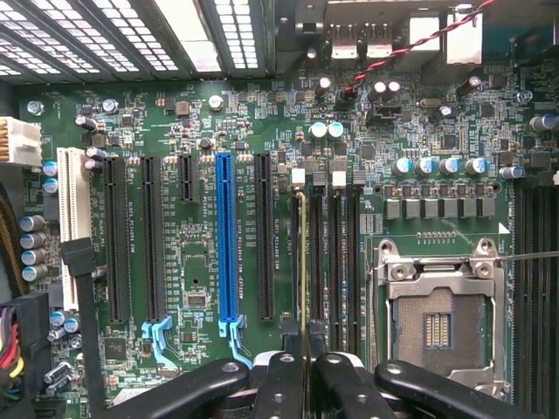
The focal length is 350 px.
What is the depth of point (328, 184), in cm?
18.7
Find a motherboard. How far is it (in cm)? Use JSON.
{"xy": [243, 207], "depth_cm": 19.2}
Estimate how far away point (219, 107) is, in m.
0.19
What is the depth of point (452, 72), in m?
0.17
